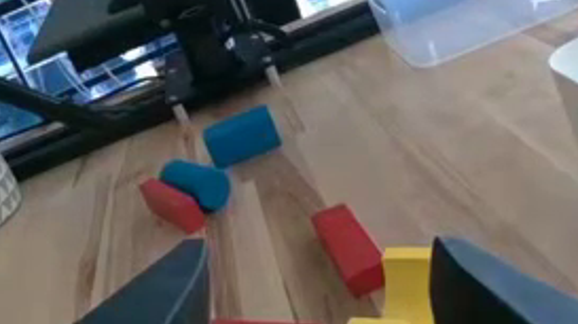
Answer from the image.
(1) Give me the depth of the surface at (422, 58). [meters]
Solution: approximately 0.625 meters
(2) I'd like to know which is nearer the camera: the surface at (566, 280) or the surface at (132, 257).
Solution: the surface at (566, 280)
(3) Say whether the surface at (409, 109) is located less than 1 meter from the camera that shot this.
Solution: yes
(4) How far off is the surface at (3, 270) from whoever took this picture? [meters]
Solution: approximately 0.565 meters
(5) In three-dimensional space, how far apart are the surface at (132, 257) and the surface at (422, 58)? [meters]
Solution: approximately 0.312 meters
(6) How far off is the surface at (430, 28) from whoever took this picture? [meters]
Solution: approximately 0.618 meters
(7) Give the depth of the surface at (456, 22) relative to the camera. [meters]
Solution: approximately 0.620 meters
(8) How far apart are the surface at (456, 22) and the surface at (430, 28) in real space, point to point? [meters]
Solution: approximately 0.024 meters
